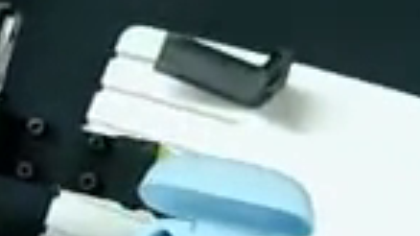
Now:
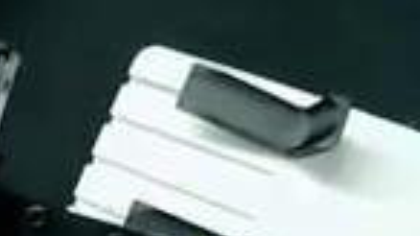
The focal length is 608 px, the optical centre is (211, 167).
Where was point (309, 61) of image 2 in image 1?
[272, 32]
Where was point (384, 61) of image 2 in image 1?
[341, 28]
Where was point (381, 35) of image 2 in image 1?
[327, 5]
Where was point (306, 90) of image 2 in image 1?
[263, 52]
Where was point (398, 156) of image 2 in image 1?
[343, 102]
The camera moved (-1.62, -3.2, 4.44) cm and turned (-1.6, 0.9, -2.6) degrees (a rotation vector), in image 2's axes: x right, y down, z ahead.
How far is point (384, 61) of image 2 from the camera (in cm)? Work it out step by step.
Match in image 1: (341, 28)
Lens distortion: too large to triangulate
Depth ~ 26.0 cm
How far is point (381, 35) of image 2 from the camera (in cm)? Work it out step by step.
Match in image 1: (327, 5)
Lens distortion: too large to triangulate
Depth ~ 26.3 cm
